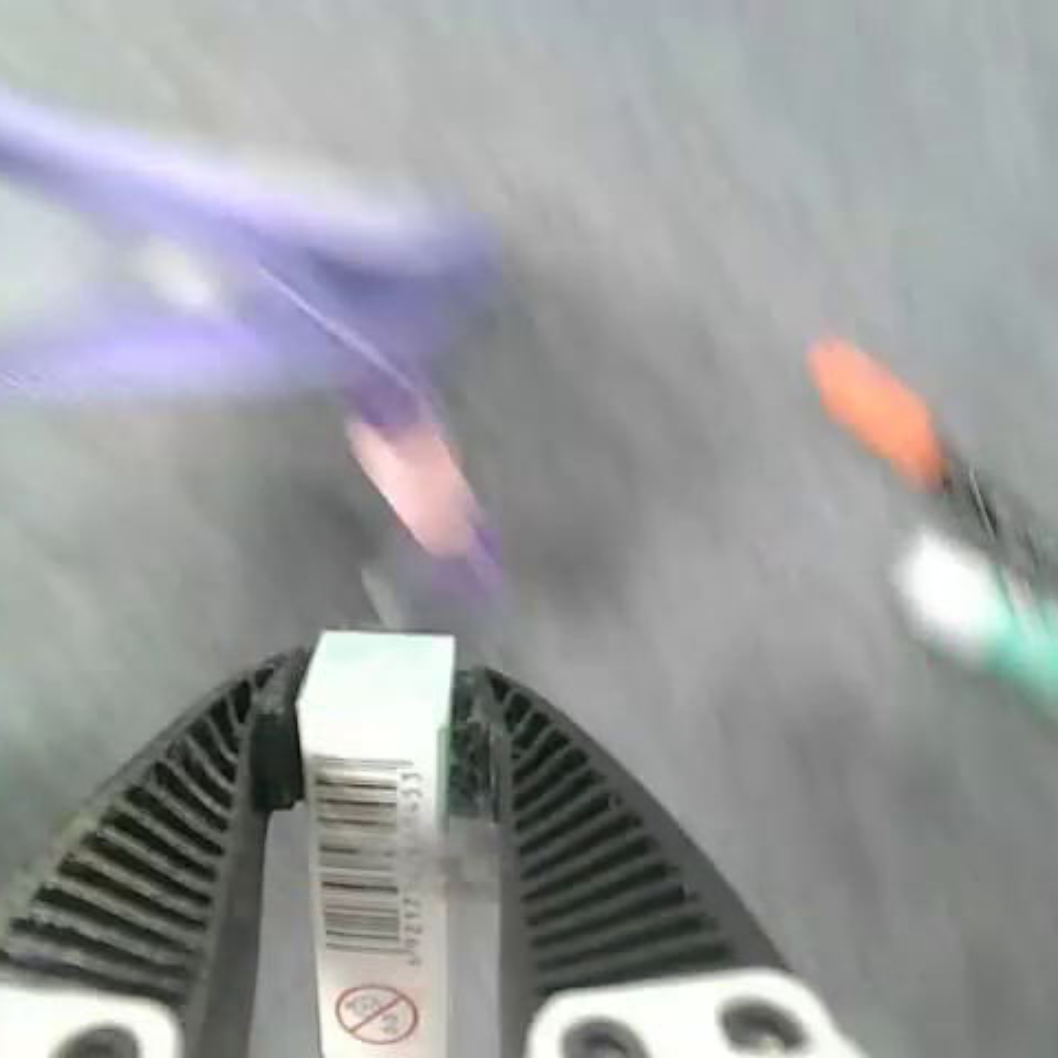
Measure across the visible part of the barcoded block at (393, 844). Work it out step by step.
Actual size ≈ 1.6 cm
Edges: (309, 844), (441, 844)
Size in pixels = 441 - 309 = 132 px
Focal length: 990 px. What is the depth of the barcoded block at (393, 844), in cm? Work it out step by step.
Distance from the camera = focal length × actual size / size in pixels = 990 × 1.6 / 132 = 12.0 cm
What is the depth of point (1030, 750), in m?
0.29
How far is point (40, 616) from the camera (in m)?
0.32
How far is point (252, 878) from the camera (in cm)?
9.7
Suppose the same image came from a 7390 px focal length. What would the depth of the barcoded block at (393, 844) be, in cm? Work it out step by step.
Distance from the camera = focal length × actual size / size in pixels = 7390 × 1.6 / 132 = 89.6 cm
